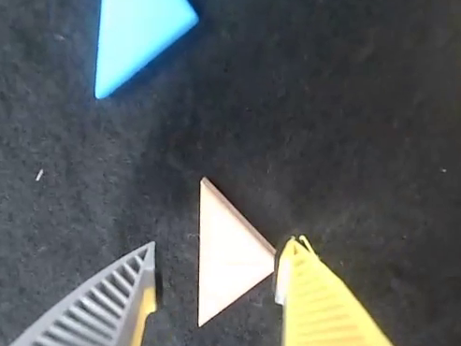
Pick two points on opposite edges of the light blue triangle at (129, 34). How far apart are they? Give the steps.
Actual size ≈ 2.0 cm
Edge pixels: (98, 33), (179, 38)
Apparent size = √((179 - 98)² + (38 - 33)²) = 81 px
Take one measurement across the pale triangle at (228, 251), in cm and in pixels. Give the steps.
Actual size ≈ 2.4 cm
Edge pixels: (199, 251), (275, 253)
Apparent size = √((275 - 199)² + (253 - 251)²) = 76 px
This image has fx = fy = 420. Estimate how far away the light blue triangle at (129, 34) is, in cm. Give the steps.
Depth = focal length · actual size / apparent size = 420 · 2.0 / 81 = 10.4 cm
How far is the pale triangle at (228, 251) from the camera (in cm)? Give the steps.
Depth = focal length · actual size / apparent size = 420 · 2.4 / 76 = 13.3 cm
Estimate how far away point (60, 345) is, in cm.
8.6
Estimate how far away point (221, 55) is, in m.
0.115
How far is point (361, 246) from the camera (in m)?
0.131
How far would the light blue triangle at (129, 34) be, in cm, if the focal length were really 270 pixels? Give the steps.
Depth = focal length · actual size / apparent size = 270 · 2.0 / 81 = 6.7 cm
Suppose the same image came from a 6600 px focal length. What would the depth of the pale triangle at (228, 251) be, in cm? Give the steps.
Depth = focal length · actual size / apparent size = 6600 · 2.4 / 76 = 208.4 cm
